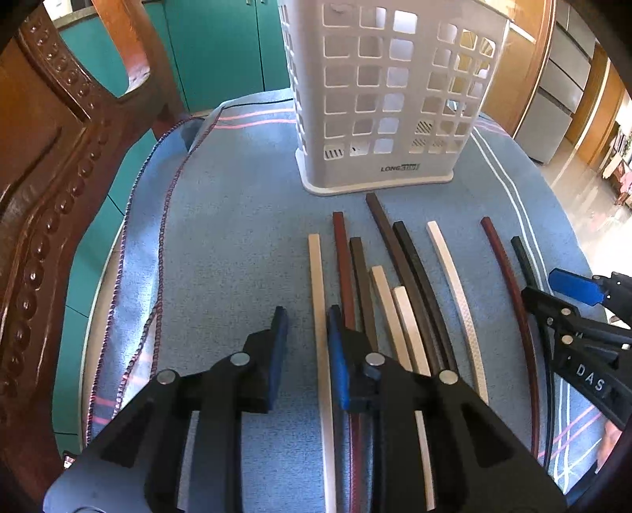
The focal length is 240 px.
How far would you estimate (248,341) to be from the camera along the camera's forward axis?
91mm

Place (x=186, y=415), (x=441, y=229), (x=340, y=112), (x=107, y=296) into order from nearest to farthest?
1. (x=186, y=415)
2. (x=340, y=112)
3. (x=441, y=229)
4. (x=107, y=296)

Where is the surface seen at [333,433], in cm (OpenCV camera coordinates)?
(1.4, 8.5, 9.1)

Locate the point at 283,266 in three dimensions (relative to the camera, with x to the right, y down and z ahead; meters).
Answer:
(-0.012, 0.007, 0.138)

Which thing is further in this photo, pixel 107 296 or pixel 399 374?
pixel 107 296

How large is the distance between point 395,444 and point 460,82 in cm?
17.6

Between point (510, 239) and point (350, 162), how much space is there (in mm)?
140

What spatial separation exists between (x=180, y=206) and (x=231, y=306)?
81 millimetres

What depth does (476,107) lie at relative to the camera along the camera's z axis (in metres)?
0.112

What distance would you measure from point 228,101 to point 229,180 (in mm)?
151

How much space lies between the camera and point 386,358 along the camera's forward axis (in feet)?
0.250

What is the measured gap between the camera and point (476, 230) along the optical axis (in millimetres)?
146

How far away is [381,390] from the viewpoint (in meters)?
0.063

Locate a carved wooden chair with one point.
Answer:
(47, 189)

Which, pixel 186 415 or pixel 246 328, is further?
pixel 246 328

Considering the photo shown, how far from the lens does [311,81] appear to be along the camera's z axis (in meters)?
0.098

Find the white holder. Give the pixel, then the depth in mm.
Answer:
(386, 90), 105 mm

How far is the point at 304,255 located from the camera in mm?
142

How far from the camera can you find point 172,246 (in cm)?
13.4
